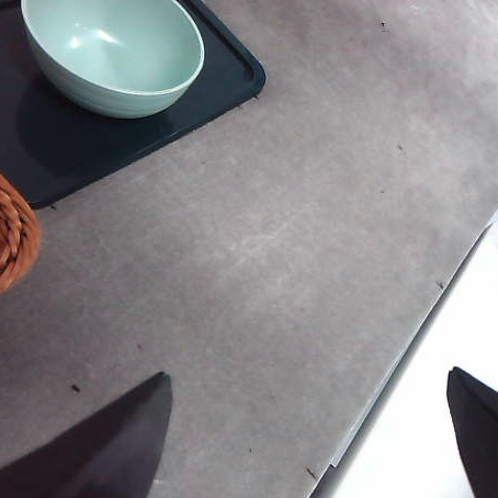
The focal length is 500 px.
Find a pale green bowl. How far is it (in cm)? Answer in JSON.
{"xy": [114, 52], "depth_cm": 40.7}
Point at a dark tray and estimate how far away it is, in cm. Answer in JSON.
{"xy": [51, 143], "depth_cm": 34.9}
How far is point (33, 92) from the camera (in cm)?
36.2
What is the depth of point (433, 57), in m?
0.659
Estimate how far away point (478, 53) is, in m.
0.725
